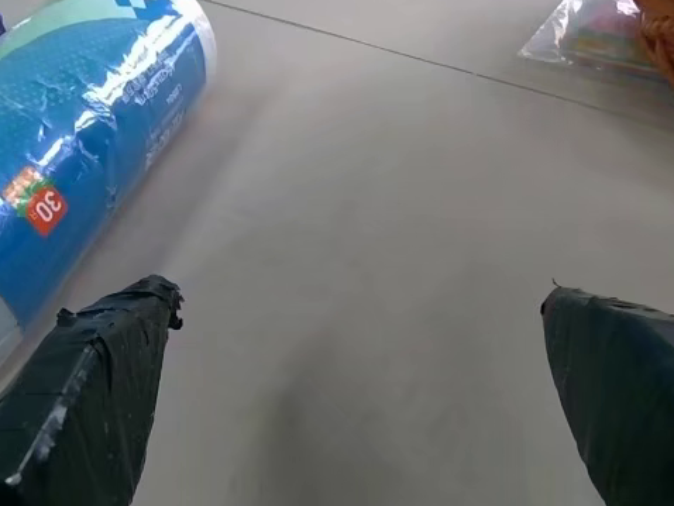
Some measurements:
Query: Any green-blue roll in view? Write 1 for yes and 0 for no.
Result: 1
